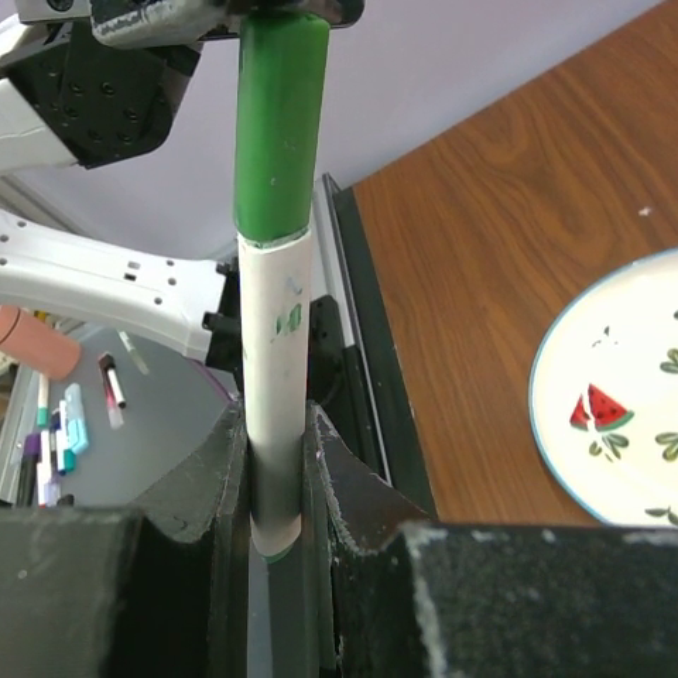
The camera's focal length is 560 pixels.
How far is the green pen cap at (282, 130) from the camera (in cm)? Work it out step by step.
Actual span ≈ 1.2 cm
Edges: (237, 125), (318, 134)
Span in the image = √((318 − 237)² + (134 − 125)²) = 81 px
Depth = focal length × actual span / span in the image = 560 × 1.2 / 81 = 8.3 cm
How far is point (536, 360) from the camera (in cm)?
38.6
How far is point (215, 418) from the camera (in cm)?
57.7
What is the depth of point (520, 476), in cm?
37.6
